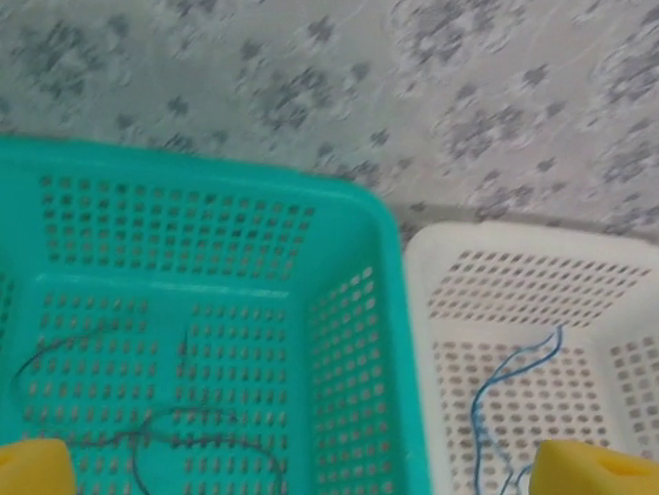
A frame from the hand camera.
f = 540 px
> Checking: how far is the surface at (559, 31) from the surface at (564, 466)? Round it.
23 cm
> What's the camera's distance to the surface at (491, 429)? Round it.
41 cm
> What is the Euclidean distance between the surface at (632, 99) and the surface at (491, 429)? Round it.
24 cm
